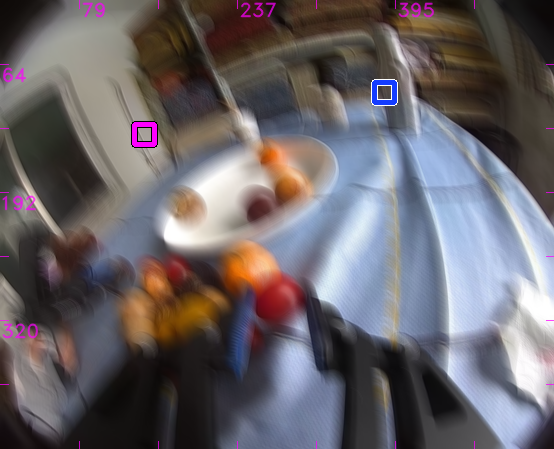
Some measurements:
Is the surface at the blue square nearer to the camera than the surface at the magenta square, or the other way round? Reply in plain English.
The surface at the blue square is in front.
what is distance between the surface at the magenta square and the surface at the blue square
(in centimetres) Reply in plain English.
approx 166.0 centimeters
